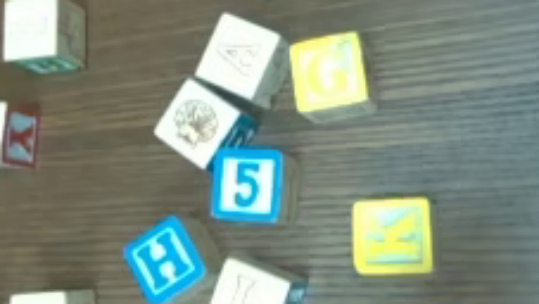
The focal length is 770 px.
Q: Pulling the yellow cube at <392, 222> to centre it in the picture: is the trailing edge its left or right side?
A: Right
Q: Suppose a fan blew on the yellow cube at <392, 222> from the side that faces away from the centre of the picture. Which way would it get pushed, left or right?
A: Left
